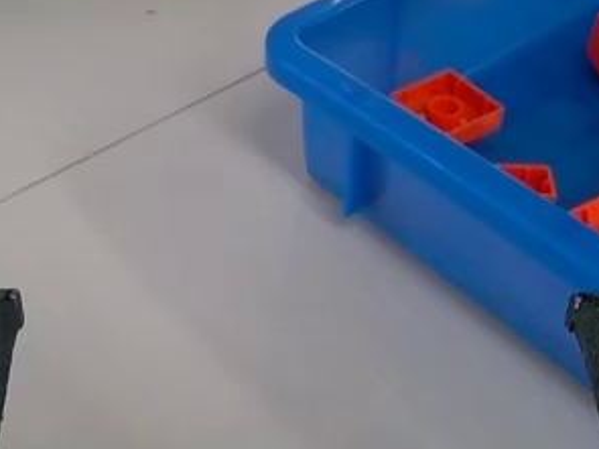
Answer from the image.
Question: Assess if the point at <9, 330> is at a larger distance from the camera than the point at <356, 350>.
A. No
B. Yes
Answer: A

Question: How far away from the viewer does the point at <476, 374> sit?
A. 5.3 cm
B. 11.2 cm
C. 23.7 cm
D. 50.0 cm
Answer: C

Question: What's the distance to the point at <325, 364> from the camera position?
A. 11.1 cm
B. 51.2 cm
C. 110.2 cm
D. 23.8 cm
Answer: D

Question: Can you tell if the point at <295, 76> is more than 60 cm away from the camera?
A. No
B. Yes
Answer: A

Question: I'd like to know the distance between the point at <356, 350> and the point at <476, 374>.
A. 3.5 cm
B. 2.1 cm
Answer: A

